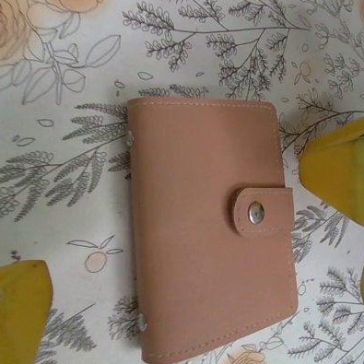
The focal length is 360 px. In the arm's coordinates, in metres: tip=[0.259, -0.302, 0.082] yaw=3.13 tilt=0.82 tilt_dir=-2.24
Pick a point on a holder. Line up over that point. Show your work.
Holder: pixel (210, 263)
Going straight down, the gripper lands at: (119, 249)
Offset right in the image ≈ 0.034 m
Offset up in the image ≈ -0.006 m
Image right, in the arm's axes = (cos(yaw), sin(yaw)) = (cos(3.13), sin(3.13)) = (-1.000, 0.012)
Image up, in the arm's axes = (-sin(yaw), cos(yaw)) = (-0.012, -1.000)
Move = offset right · image right + offset up · image up = 0.034 · (-1.000, 0.012) + (-0.006) · (-0.012, -1.000) = (-0.034, 0.006) m
New position = tip + move = (0.259, -0.302) + (-0.034, 0.006) = (0.225, -0.296) m
Distance to move = √((-0.034)² + 0.006²) = 0.035 m
Lined up already (within 0.02 m)? 0.035 ≥ 0.02, so no
